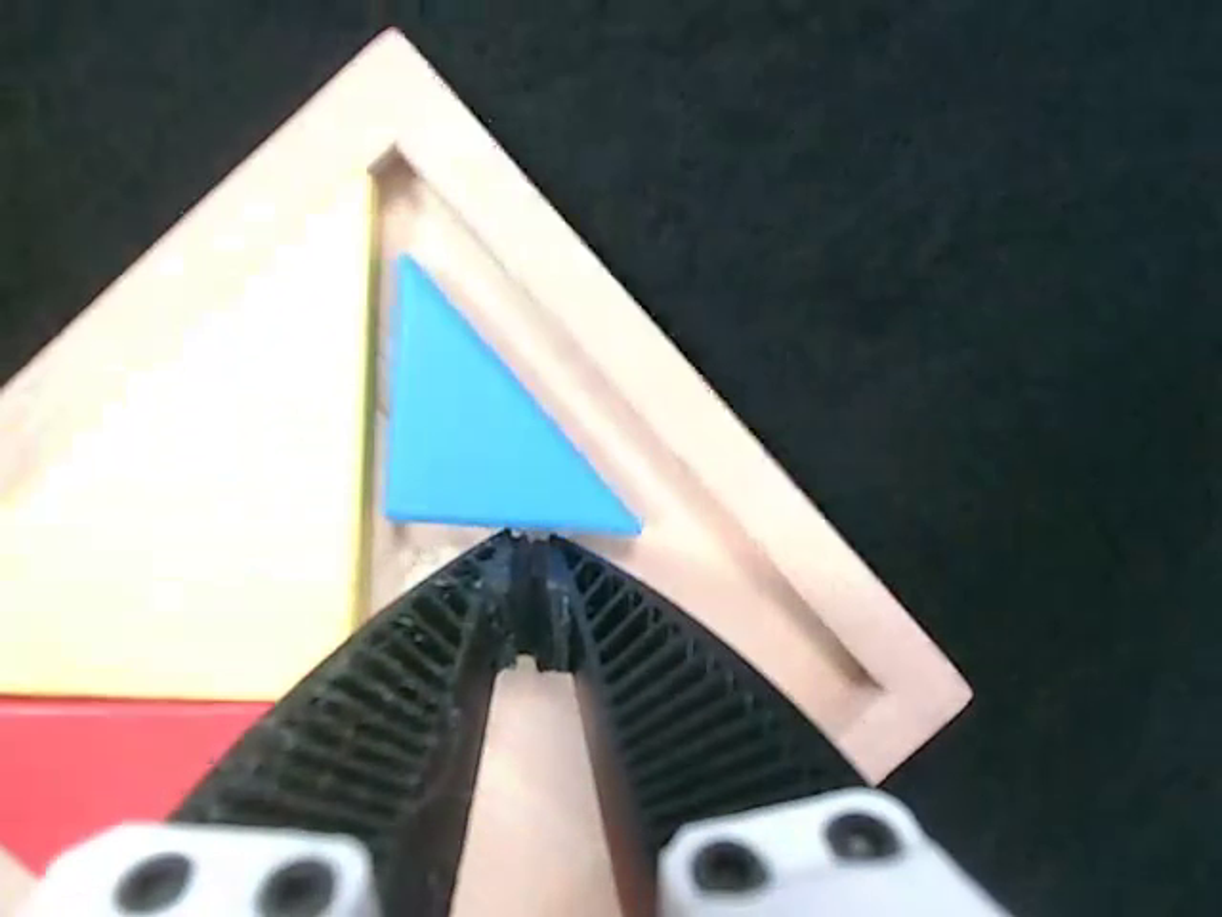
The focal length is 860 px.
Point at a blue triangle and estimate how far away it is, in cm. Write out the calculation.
Position in the image: (478, 457)
Edge pixels: (383, 511), (525, 389)
Apparent size = √((525 − 383)² + (511 − 389)²) = 187 px
Physical size ≈ 2.5 cm
Distance = focal length × physical size ÷ apparent size = 860 × 2.5 ÷ 187 = 11.5 cm
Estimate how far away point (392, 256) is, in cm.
11.7
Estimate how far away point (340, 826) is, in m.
0.08
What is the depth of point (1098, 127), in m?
0.12
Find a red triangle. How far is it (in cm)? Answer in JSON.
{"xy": [86, 765], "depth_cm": 11.8}
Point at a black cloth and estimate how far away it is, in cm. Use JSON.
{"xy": [919, 224], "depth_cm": 12.2}
